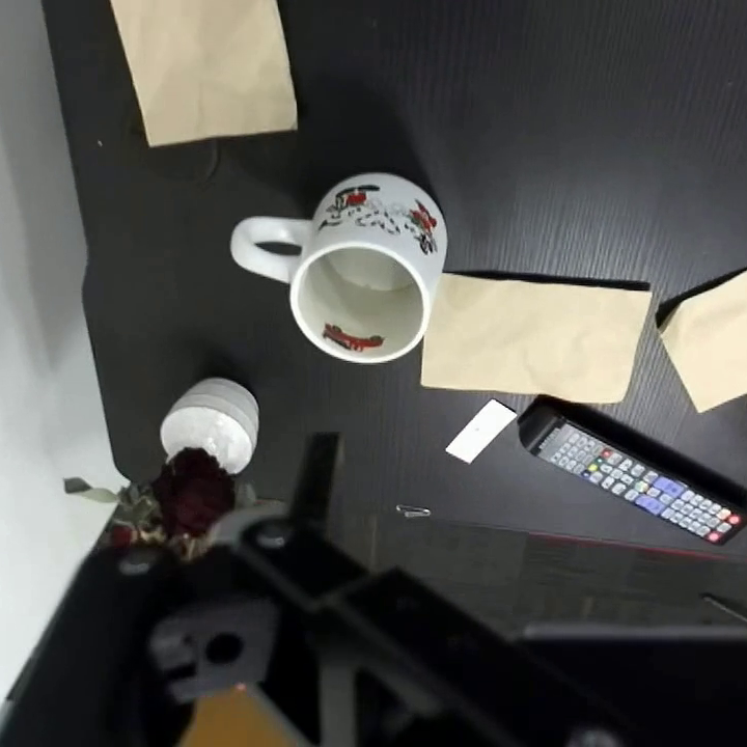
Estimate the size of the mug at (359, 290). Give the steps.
Real size ≈ 11.1 cm
Edges: (323, 200), (387, 360)
Size in the image = √((387 - 323)² + (360 - 200)²) = 172 px
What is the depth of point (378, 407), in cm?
65.8
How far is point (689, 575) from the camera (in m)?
1.975
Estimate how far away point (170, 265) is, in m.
0.590
